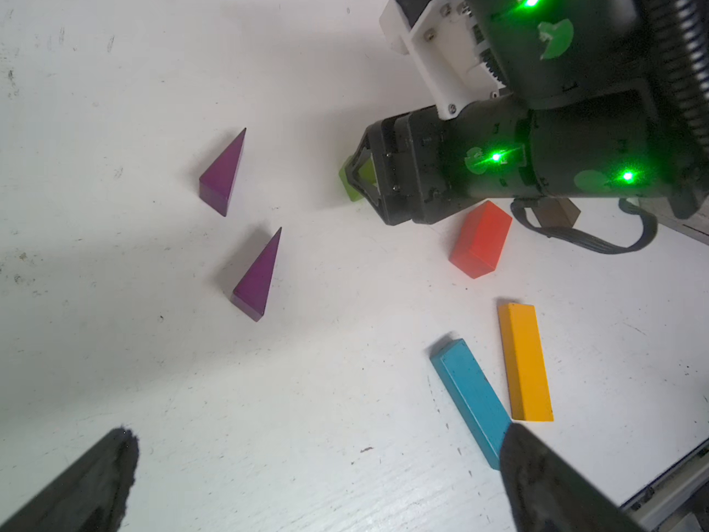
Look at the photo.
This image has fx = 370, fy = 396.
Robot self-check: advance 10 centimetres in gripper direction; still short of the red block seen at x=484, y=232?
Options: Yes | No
Yes
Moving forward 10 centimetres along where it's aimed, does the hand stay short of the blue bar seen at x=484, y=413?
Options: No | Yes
Yes
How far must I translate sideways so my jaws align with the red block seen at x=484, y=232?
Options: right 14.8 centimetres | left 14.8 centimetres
right 14.8 centimetres
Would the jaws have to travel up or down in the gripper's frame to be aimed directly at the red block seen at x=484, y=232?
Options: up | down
down
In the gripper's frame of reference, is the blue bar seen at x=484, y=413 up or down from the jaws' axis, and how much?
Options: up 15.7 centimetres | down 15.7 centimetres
down 15.7 centimetres
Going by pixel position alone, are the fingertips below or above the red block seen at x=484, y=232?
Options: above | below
below
